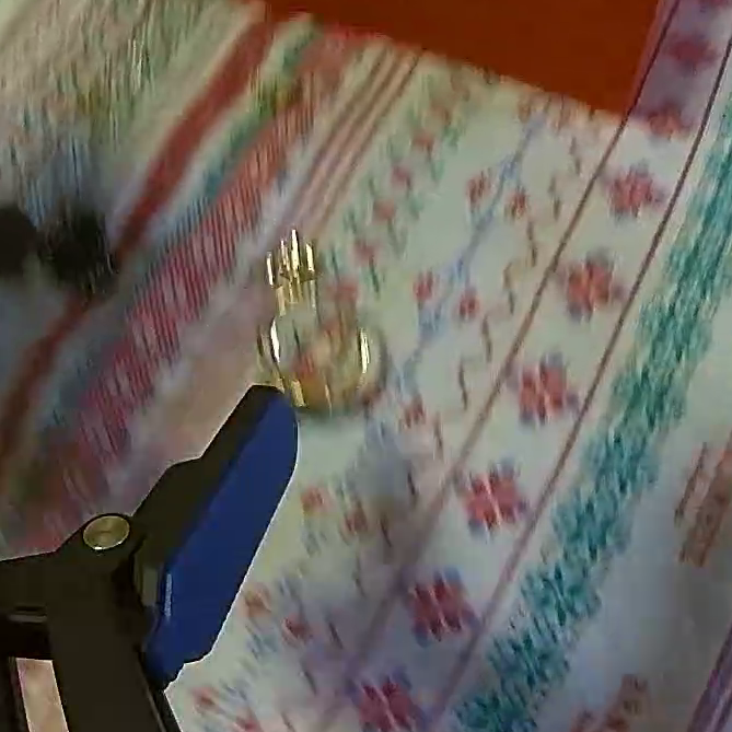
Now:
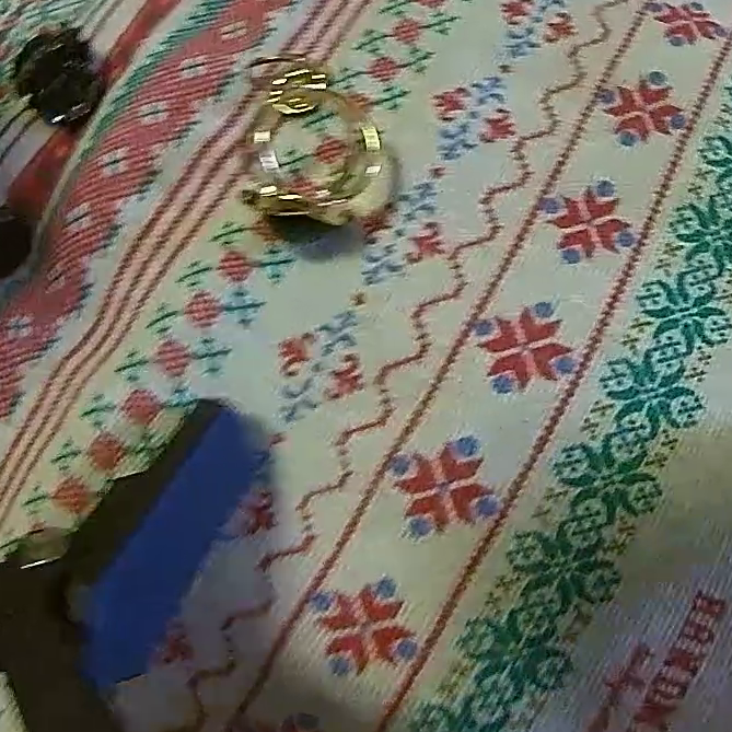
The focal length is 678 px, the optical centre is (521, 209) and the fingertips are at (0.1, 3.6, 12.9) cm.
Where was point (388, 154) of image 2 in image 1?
[377, 337]
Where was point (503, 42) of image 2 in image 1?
[469, 221]
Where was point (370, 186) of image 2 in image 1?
[364, 367]
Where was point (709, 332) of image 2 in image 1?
[640, 478]
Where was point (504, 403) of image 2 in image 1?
[478, 543]
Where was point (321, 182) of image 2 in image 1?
[322, 365]
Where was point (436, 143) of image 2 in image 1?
[416, 324]
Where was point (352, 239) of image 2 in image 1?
[353, 414]
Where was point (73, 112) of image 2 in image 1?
[99, 287]
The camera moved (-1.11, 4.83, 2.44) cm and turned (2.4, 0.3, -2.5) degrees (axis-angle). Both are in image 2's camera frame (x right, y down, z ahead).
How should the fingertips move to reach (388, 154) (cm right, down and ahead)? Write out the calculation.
In image 1: (377, 337)
Lens distortion: small
Without the rotation = (377, 337) rotated by (-2.4, -0.3, 2.5) degrees = (366, 360)
Parallax in y = 360 − 154 = 206 px
Pixels from centre = 360 − 209 = 151 px
Depth = (focal length × move down − pixels from centre × move ahead) / parallax = (678 × 4.83 − 151 × 2.44) / 206 = (3274.74 − 368.44) / 206 = 2906.3 / 206 = 14.1 cm
Right of the camera = (x − centre x) × depth / focal length = (388 − 521) × 14.1 / 678 = -2.8 cm
Down from the camera = (y − centre y) × depth / focal length = (154 − 209) × 14.1 / 678 = -1.1 cm
Offset = (right, down, depth) − fingertips = (-2.8, -1.1, 14.1) − (0.1, 3.6, 12.9) = (-2.9, -4.7, 1.2) cm
Is that point where the fingertips would close? no
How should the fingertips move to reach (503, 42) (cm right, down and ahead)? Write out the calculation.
In image 1: (469, 221)
Lens distortion: small
Without the rotation = (469, 221) rotated by (-2.4, -0.3, 2.5) degrees = (464, 247)
Parallax in y = 247 − 42 = 205 px
Pixels from centre = 247 − 209 = 38 px
Depth = (focal length × move down − pixels from centre × move ahead) / parallax = (678 × 4.83 − 38 × 2.44) / 205 = (3274.74 − 92.72) / 205 = 3182.02 / 205 = 15.5 cm
Right of the camera = (x − centre x) × depth / focal length = (503 − 521) × 15.5 / 678 = -0.4 cm
Down from the camera = (y − centre y) × depth / focal length = (42 − 209) × 15.5 / 678 = -3.8 cm
Offset = (right, down, depth) − fingertips = (-0.4, -3.8, 15.5) − (0.1, 3.6, 12.9) = (-0.5, -7.4, 2.6) cm
Is that point where the fingertips would close? no
